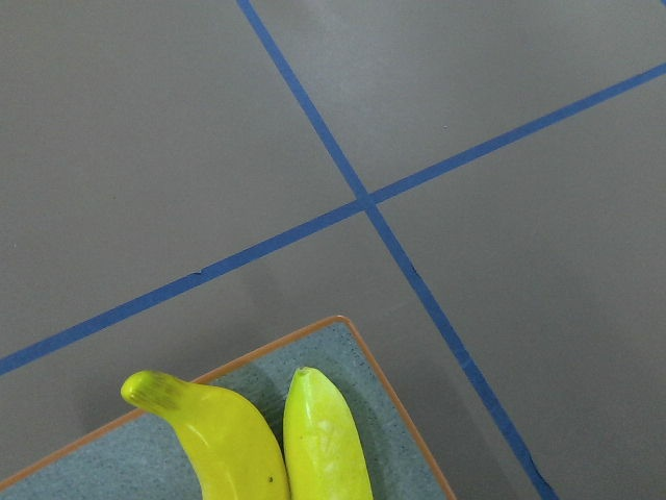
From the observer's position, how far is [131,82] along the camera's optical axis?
0.388 meters

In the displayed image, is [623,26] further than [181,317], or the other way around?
[623,26]

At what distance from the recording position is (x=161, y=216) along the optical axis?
35.0 cm

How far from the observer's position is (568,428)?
0.327m

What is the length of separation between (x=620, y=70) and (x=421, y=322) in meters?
0.323

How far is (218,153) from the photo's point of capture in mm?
373

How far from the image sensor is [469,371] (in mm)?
333

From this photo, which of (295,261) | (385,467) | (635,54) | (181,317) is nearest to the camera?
(385,467)

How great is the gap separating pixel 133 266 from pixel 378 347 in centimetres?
17.8

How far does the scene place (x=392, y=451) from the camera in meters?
0.256

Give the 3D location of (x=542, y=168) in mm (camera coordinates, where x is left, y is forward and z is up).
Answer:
(-175, 402, 70)

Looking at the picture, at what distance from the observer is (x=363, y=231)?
0.363 m

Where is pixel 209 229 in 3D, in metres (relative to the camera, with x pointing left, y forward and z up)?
(0.089, 0.350, 0.016)

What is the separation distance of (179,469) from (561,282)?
292 millimetres

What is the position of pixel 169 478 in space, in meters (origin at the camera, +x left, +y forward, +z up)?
(0.084, 0.246, -0.116)

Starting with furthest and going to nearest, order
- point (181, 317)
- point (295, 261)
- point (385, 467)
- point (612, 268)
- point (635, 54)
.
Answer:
point (635, 54)
point (612, 268)
point (295, 261)
point (181, 317)
point (385, 467)

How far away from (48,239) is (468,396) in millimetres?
308

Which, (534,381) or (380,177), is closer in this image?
(534,381)

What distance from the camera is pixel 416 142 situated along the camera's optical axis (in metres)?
0.398

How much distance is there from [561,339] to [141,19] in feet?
1.396

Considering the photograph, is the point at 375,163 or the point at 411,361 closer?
the point at 411,361

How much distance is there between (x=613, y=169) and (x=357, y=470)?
0.339m

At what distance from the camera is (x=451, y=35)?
445mm
